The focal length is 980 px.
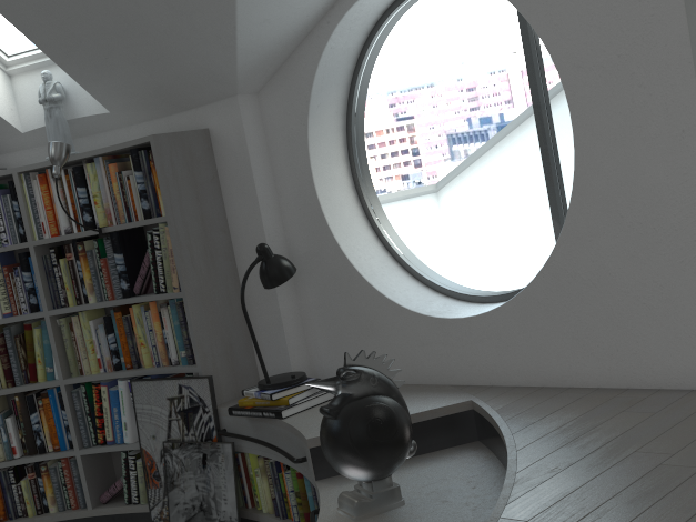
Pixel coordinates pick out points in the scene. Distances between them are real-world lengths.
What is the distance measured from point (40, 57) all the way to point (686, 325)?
362 cm

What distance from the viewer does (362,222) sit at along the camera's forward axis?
4851 mm

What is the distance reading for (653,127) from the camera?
3.43m

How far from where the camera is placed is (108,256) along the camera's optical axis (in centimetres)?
515

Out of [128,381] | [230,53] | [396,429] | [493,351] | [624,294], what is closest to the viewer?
[396,429]

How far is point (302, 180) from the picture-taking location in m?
4.78

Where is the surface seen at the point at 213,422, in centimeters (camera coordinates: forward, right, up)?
(481, -66, -79)

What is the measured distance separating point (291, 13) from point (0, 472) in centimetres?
301

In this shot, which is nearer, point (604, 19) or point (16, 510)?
point (604, 19)

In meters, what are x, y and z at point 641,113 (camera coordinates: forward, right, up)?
(3.46, 1.04, 0.52)

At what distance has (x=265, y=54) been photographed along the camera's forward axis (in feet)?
14.9

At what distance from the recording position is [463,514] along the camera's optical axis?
320 centimetres

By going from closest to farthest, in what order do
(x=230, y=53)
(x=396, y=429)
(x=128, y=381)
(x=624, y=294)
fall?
1. (x=396, y=429)
2. (x=624, y=294)
3. (x=230, y=53)
4. (x=128, y=381)

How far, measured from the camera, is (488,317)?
4119 millimetres

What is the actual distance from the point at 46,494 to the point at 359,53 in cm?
295

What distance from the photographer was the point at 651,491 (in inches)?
103

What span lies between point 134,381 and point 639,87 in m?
2.98

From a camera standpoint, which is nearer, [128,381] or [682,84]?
[682,84]

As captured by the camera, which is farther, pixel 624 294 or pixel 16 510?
pixel 16 510

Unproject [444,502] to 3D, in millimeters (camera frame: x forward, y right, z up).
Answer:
(3354, 332, -829)

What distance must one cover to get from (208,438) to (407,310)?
1.22 m

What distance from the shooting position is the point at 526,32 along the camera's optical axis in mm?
20773

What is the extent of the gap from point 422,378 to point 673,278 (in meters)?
1.36
